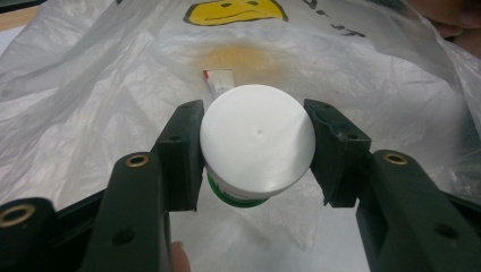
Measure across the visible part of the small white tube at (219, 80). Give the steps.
Physical size ≈ 3.1 cm
Endpoints: (207, 85), (233, 75)
Size in pixels = √((233 - 207)² + (85 - 75)²) = 28 px
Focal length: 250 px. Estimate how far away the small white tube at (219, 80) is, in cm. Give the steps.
Depth = focal length · physical size / size in pixels = 250 · 3.1 / 28 = 27.7 cm
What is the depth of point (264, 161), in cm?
7.4
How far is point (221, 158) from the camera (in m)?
0.074
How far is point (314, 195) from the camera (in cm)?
19.4
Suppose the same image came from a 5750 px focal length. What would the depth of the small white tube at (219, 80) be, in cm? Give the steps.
Depth = focal length · physical size / size in pixels = 5750 · 3.1 / 28 = 636.6 cm
